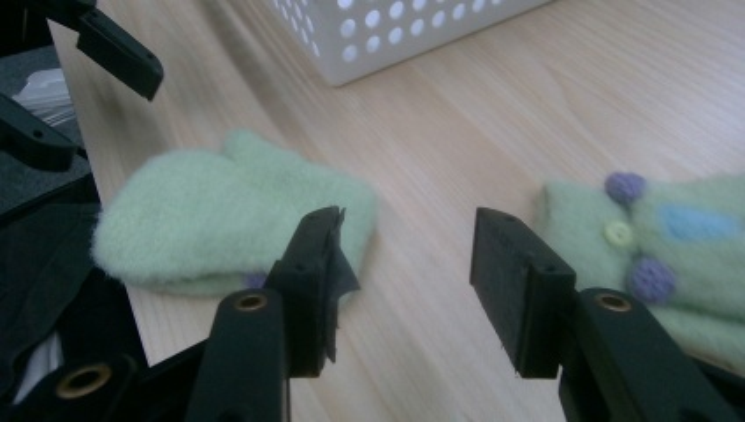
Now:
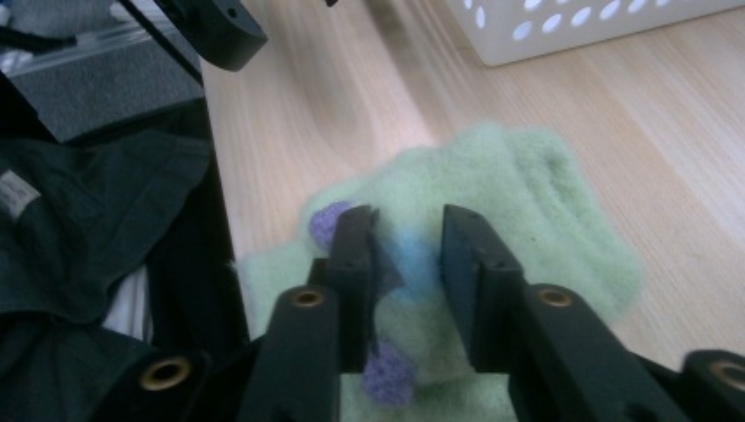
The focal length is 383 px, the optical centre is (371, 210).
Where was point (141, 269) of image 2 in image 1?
[52, 337]
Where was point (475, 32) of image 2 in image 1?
[316, 60]
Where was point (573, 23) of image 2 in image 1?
[392, 41]
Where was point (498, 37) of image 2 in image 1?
[333, 62]
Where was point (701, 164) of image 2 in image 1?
[510, 132]
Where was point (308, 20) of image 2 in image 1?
[178, 75]
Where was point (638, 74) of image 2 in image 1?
[457, 73]
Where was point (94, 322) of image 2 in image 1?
[2, 399]
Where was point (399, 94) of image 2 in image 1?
[263, 122]
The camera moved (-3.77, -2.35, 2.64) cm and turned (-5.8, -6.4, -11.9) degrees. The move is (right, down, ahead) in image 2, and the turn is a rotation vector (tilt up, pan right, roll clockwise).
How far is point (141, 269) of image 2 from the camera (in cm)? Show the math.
Match in image 1: (52, 337)
Lens distortion: small
Corrected for the turn = (52, 337) rotated by (5.8, 6.4, 11.9) degrees = (110, 230)
Parallax in y = 230 − 269 = -39 px
Pixels from centre = 230 − 210 = 20 px
Depth = (focal length × move down − pixels from centre × move ahead) ÷ parallax = (383 × (-2.35) − 20 × 2.64) ÷ (-39) = (-900.05 − 52.8) ÷ (-39) = -952.85 ÷ (-39) = 24.4 cm
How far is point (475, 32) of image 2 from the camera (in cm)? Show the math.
Match in image 1: (316, 60)
Lens distortion: small
Corrected for the turn = (316, 60) rotated by (5.8, 6.4, 11.9) degrees = (395, 10)
Parallax in x = 395 − 475 = -80 px
Pixels from centre = 395 − 371 = 24 px
Depth = (focal length × move right − pixels from centre × move ahead) ÷ parallax = (383 × (-3.77) − 24 × 2.64) ÷ (-80) = (-1443.91 − 63.36) ÷ (-80) = -1507.27 ÷ (-80) = 18.8 cm
